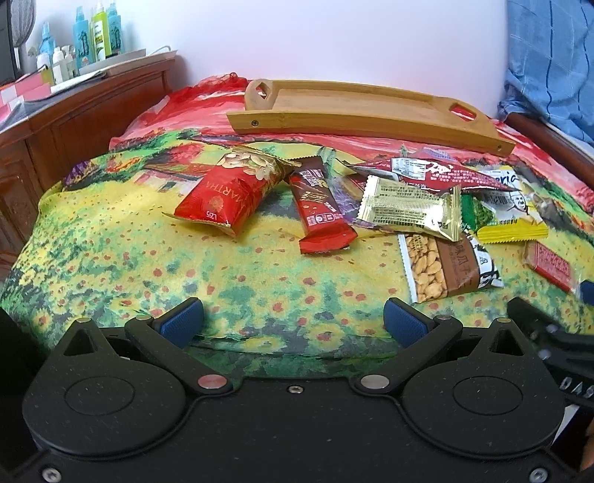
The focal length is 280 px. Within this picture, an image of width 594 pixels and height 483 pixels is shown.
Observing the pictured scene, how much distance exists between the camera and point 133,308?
0.143 metres

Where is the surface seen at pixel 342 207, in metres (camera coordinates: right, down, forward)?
(0.036, -0.020, 0.206)

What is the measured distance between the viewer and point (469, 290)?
0.150 m

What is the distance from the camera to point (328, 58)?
0.617m

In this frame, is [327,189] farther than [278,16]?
No

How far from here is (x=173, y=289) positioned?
156mm

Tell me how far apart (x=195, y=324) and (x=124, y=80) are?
519 mm

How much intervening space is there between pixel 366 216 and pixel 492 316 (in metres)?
0.116

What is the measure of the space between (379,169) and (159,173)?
0.205 metres

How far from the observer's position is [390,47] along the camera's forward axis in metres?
0.576

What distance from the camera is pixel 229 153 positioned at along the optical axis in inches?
7.68

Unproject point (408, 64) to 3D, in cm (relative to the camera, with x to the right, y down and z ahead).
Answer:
(30.6, -45.7, 60.1)

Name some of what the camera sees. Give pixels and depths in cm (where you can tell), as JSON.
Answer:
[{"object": "empty wooden tray", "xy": [367, 111]}, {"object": "dark red bar", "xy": [319, 211], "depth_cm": 17.8}, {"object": "peanut pack", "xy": [445, 266], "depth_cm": 15.8}, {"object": "red seed bag", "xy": [230, 191], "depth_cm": 17.0}, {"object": "wooden dresser", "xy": [74, 123], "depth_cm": 30.2}, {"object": "gold pack", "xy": [408, 209], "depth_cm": 18.2}]

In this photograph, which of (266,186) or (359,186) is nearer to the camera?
(266,186)

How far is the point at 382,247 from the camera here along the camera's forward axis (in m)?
0.181

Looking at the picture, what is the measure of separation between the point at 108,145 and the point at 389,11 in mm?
718

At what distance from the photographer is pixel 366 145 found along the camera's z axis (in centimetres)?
28.0

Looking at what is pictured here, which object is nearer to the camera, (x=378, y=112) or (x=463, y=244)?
(x=463, y=244)
